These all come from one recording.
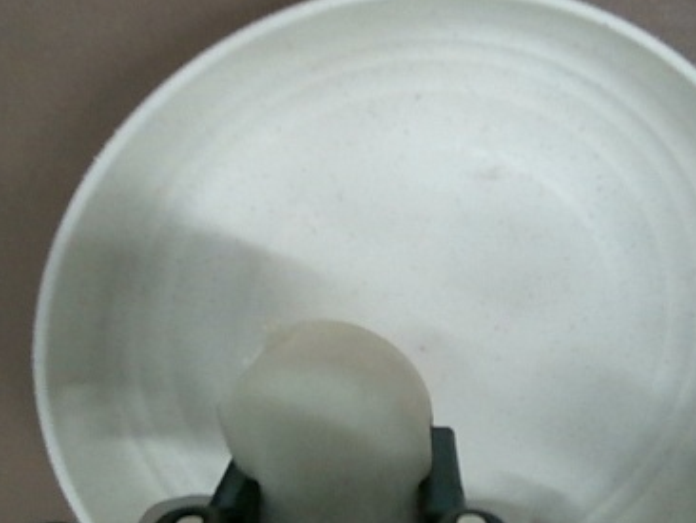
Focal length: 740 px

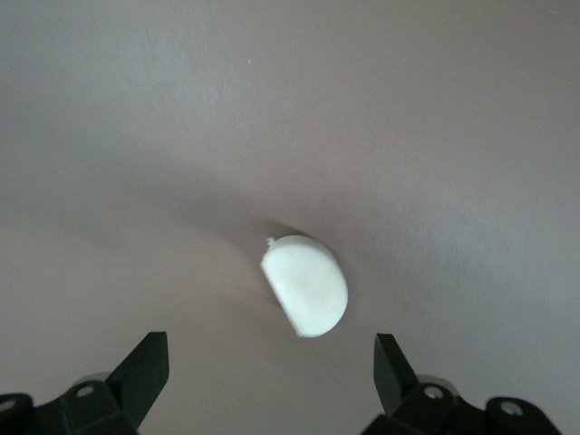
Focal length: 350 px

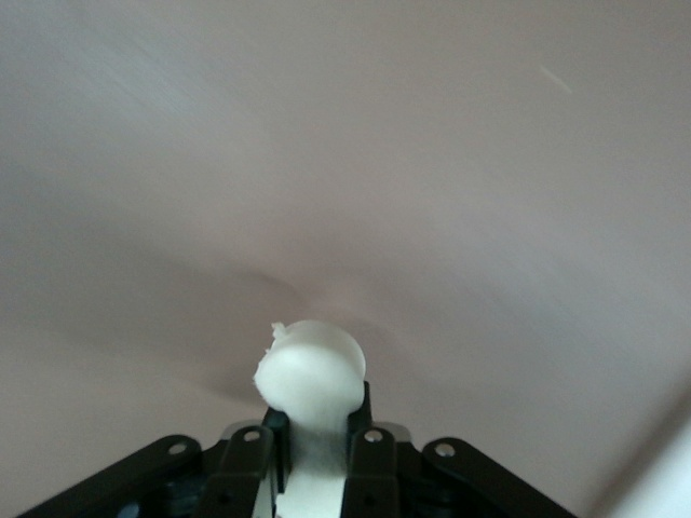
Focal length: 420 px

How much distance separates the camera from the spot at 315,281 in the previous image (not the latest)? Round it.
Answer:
That's 22 cm.
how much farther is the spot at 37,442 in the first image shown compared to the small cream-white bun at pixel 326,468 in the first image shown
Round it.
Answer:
8 cm, approximately.
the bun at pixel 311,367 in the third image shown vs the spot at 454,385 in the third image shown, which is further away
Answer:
The spot at 454,385 in the third image shown is further away.
